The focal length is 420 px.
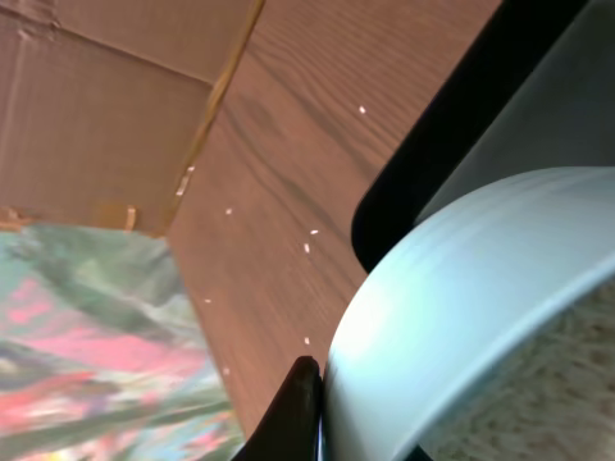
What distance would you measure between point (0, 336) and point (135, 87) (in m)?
0.375

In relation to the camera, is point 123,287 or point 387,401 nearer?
point 387,401

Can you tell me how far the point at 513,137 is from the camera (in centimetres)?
20.8

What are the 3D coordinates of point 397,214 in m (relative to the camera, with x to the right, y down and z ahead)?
(0.053, -0.009, 0.242)

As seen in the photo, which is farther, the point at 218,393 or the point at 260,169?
the point at 218,393

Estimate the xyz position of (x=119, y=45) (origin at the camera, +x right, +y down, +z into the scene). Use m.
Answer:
(-0.173, -0.171, 0.392)

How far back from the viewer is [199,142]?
48.4 centimetres

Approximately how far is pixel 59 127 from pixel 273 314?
28.0 cm

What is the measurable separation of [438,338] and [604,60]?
0.189m

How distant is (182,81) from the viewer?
43.7 cm

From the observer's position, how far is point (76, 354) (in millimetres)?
628

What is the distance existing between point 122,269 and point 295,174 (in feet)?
1.117

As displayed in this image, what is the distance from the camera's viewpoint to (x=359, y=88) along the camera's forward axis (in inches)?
11.83

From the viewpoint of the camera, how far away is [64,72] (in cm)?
38.7

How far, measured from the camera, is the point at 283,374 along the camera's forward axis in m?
0.331

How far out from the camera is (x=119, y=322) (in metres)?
0.630

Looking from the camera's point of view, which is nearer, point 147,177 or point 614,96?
point 614,96

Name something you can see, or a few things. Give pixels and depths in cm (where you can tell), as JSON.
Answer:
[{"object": "black tray", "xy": [443, 141], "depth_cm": 21.9}, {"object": "white bowl", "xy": [520, 243]}, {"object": "table", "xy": [290, 192], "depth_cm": 35.0}]
